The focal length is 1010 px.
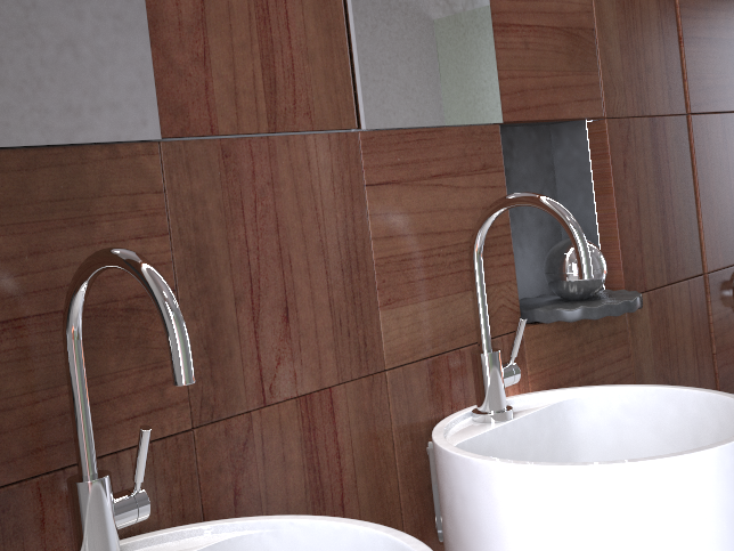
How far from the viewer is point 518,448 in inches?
55.6

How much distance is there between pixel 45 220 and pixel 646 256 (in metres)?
1.20

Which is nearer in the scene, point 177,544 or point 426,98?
point 177,544

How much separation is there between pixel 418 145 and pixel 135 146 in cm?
47

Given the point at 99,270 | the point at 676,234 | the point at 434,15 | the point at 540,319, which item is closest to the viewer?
the point at 99,270

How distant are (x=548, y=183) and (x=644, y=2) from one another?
0.40 m

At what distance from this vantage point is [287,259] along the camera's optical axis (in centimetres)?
122

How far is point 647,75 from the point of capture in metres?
1.89

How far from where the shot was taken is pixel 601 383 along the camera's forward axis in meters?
1.73

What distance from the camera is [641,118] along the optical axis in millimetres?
1863

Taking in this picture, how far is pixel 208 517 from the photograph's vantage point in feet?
3.70

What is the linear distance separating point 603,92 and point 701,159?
1.21ft

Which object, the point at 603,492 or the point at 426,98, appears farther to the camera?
the point at 426,98

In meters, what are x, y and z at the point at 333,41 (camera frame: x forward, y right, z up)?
(1.29, -0.04, 0.30)

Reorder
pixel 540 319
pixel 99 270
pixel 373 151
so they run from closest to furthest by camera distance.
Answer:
pixel 99 270, pixel 373 151, pixel 540 319

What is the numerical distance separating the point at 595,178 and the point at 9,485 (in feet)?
3.89

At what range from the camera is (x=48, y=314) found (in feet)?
3.25

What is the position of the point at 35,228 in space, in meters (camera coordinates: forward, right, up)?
(0.98, -0.32, 0.05)

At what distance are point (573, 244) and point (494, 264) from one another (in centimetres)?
24

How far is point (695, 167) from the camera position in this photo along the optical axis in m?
2.01

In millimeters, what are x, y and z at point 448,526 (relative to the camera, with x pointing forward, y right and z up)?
(1278, 101, -311)

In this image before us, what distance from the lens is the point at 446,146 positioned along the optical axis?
145cm

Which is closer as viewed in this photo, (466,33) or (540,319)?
(466,33)
